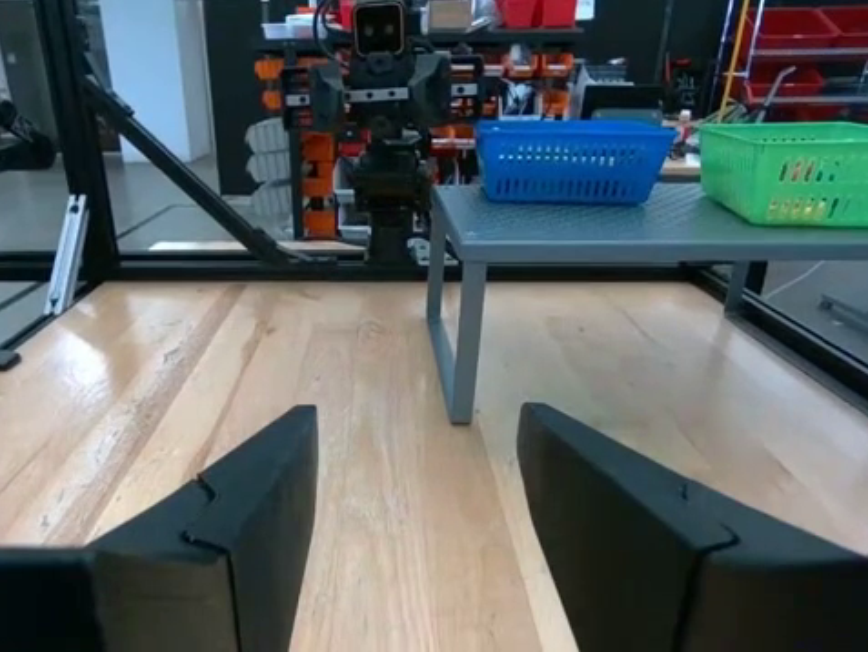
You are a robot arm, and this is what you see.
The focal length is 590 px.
Q: How far are the fingers' ends from the blue basket at (575, 161) in m? Just the number.
A: 0.41
Q: What lateral and vertical jog brings the TCP onto the line toward the green basket at (819, 170) in m? Just the number. Count right and down as positive.
A: 0.28, -0.02
Q: Along the line the hand is pointing, how far ahead of the fingertips does the green basket at (819, 170) lie in m? Just the number.
A: 0.29
